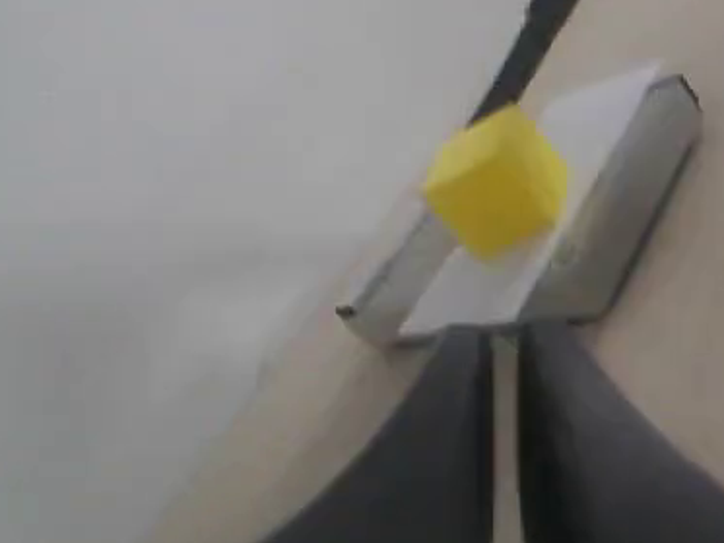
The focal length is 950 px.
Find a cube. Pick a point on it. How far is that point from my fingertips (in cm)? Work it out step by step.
Where the fingertips would meet: pixel (514, 424), depth ≈ 12.0 cm
Cube: pixel (497, 179), depth ≈ 54.7 cm
Ahead = object depth - fingertip depth = 54.7 - 12.0 = 42.7 cm
Right of the fingertips ≈ -0.3 cm
Down from the fingertips ≈ -2.7 cm
Total distance = sqrt(ahead^2 + right^2 + down^2) = sqrt(42.7^2 + (-0.3)^2 + (-2.7)^2) = 42.8 cm
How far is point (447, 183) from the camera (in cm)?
55.4
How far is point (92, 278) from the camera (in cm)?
68.3
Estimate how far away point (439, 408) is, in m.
0.091
